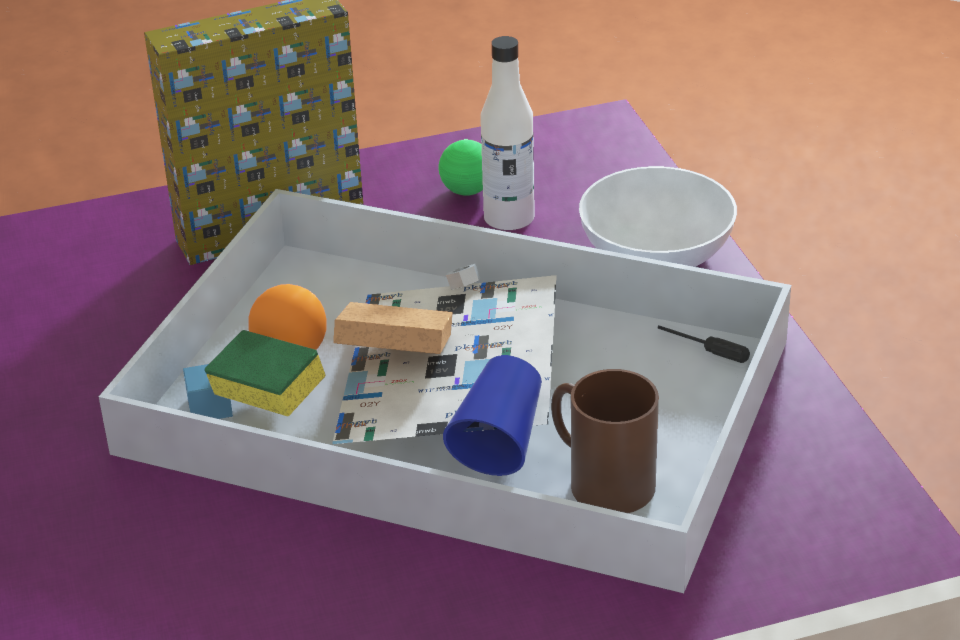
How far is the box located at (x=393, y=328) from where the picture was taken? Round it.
~1.9 meters
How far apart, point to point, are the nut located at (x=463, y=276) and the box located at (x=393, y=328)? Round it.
~0.2 meters
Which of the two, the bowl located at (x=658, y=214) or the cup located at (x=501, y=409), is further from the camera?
the bowl
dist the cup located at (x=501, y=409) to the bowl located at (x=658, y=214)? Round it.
~0.5 meters
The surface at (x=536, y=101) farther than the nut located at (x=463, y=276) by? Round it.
~1.9 meters
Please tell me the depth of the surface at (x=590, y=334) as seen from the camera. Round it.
~2.0 meters
